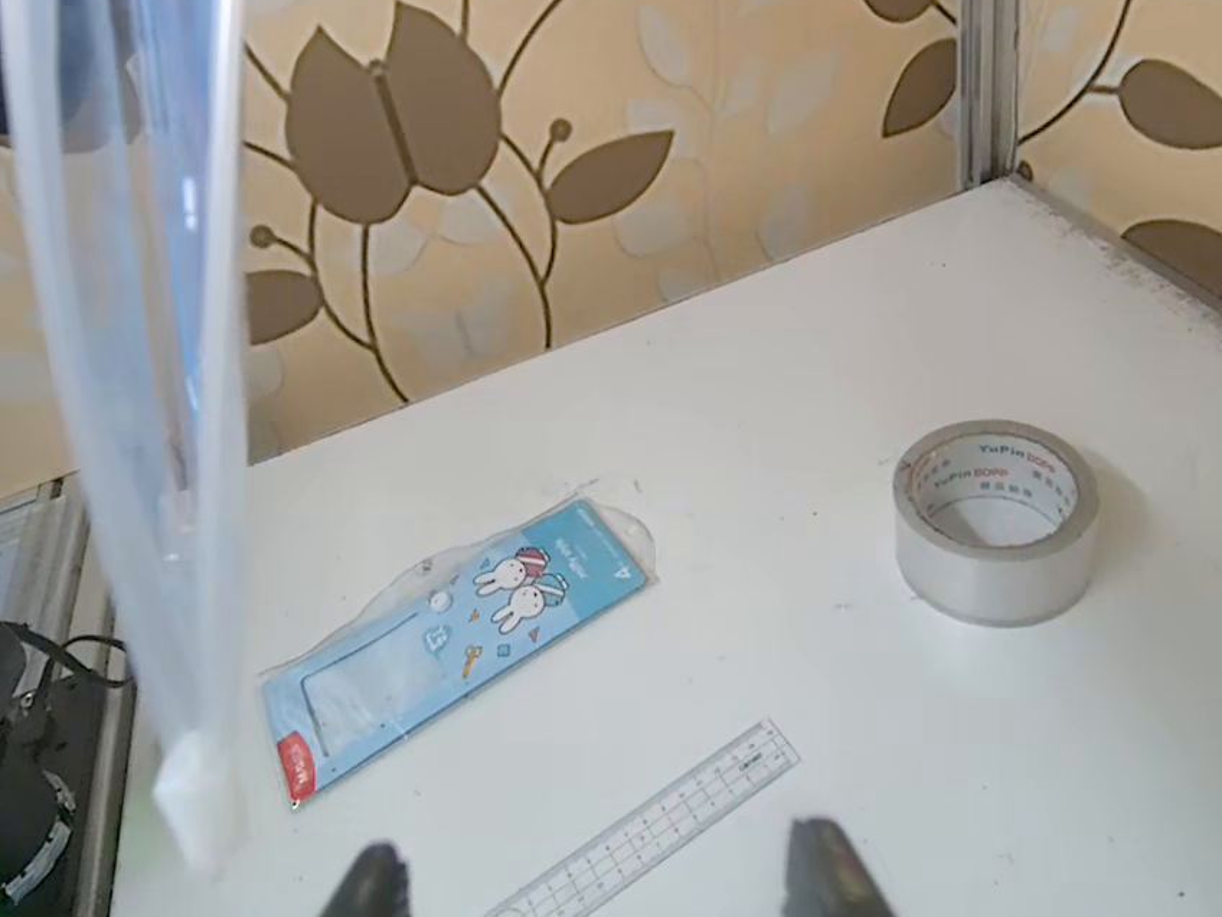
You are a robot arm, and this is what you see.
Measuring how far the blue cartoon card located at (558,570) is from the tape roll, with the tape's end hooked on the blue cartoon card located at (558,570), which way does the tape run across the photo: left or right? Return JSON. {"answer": "right"}
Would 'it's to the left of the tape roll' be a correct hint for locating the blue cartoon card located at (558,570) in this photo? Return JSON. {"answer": "yes"}
